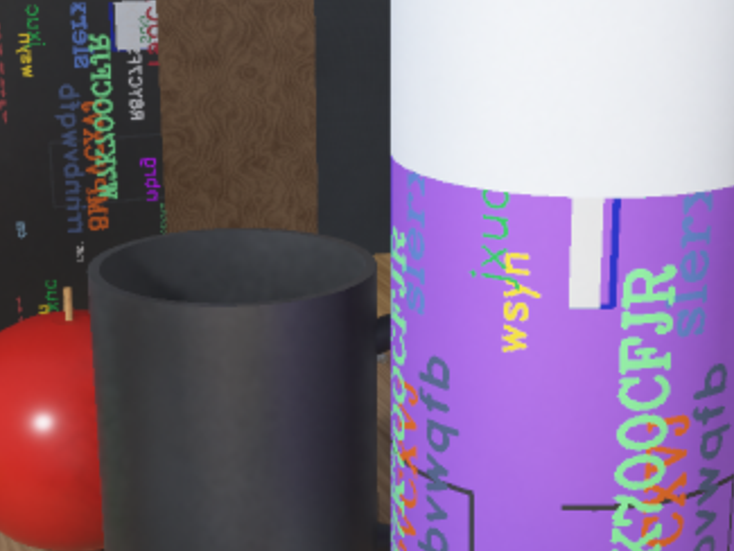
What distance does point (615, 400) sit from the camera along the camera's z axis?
1.214ft

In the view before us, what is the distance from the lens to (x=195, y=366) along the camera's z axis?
44.0 cm

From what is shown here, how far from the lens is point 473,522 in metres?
0.39

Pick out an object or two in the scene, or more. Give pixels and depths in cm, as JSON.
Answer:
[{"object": "mug", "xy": [238, 455], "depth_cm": 44.6}]

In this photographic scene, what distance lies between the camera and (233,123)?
1047 mm

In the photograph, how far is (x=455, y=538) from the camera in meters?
0.39
